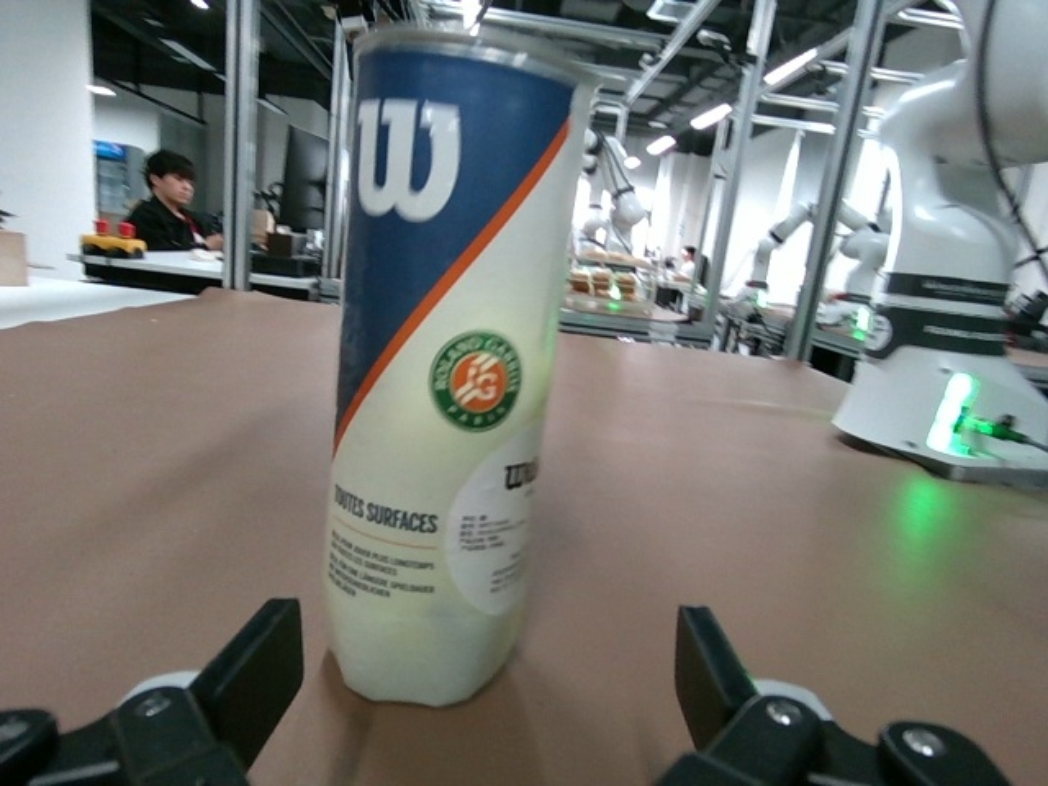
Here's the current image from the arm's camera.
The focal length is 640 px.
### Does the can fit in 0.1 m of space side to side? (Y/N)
Y

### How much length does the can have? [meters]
approximately 0.207 m

